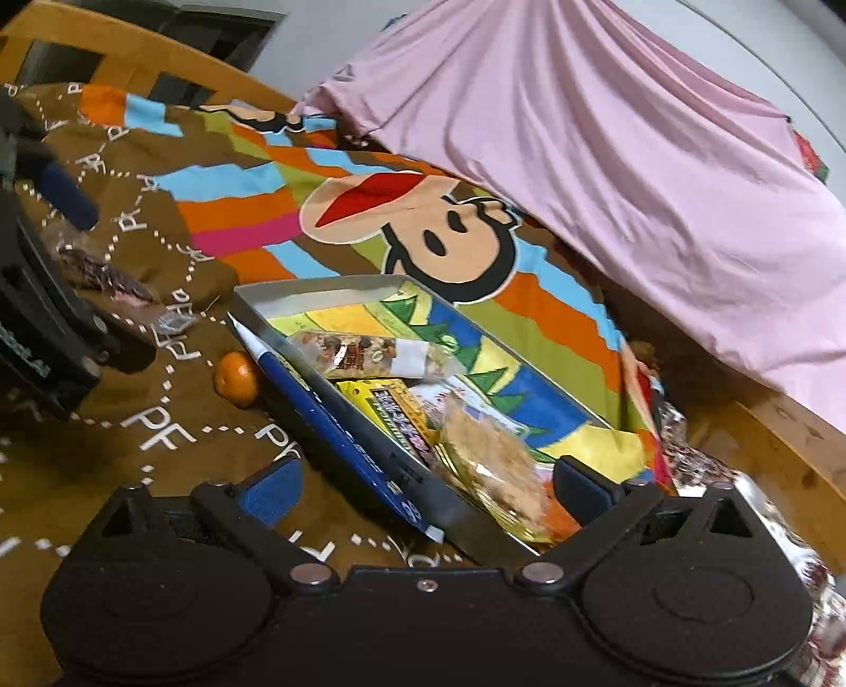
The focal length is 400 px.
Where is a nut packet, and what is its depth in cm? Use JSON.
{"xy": [336, 354], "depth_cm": 26.1}
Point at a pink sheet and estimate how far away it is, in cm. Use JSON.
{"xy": [662, 170], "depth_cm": 58.0}
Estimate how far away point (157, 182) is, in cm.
28.2
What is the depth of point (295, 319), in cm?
33.0
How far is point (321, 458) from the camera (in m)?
0.210
